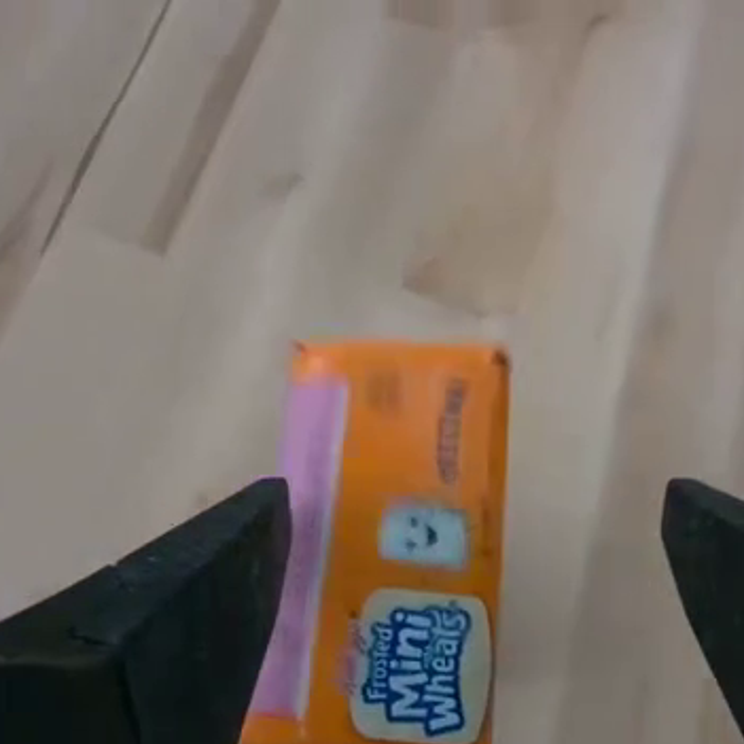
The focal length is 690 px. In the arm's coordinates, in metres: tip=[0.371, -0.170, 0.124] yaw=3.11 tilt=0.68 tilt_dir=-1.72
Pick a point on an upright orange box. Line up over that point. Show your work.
Upright orange box: at (395, 562)
Going straight down, the gripper lands at: (480, 507)
Gap right in the image ≈ -0.014 m
Gap up in the image ≈ -0.008 m
Image right, in the arm's axes = (cos(yaw), sin(yaw)) = (cos(3.11), sin(3.11)) = (-1.000, 0.032)
Image up, in the arm's axes = (-sin(yaw), cos(yaw)) = (-0.032, -1.000)
Move = gap right × image right + gap up × image up = -0.014 × (-1.000, 0.032) + (-0.008) × (-0.032, -1.000) = (0.014, 0.008) m
New position = tip + move = (0.371, -0.170) + (0.014, 0.008) = (0.385, -0.162) m
Length of the move = √(0.014² + 0.008²) = 0.016 m
Lined up to begin with (within 0.02 m)? 0.016 < 0.02, so yes
